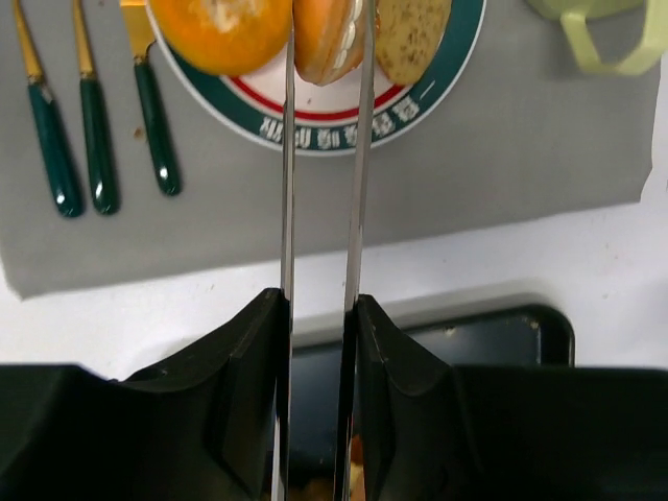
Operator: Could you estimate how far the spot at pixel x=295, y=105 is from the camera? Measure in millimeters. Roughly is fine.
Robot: 261
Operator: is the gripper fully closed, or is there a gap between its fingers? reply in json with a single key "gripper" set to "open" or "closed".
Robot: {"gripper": "open"}
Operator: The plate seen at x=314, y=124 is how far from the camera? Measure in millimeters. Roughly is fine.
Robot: 261
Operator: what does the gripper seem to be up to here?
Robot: it seems to be picking up or placing a food-like item at the plate.
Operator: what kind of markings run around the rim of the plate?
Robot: the rim has a dark green band with white character-like markings and a red ring inside it.
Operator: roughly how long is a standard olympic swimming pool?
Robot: 50 metres
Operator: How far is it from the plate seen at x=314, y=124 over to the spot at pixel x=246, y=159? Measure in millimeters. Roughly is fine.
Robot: 51
